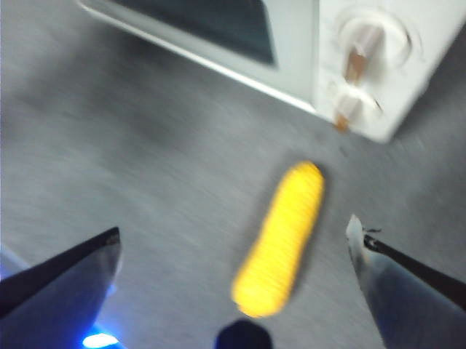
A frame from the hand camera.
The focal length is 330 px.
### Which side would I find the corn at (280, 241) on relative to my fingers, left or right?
right

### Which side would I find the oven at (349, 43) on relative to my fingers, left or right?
right

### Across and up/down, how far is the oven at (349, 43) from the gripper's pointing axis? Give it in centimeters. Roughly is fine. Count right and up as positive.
[5, 7]

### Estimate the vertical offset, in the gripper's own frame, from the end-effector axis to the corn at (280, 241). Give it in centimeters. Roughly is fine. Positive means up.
-8

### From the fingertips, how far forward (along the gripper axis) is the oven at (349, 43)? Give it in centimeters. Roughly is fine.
5

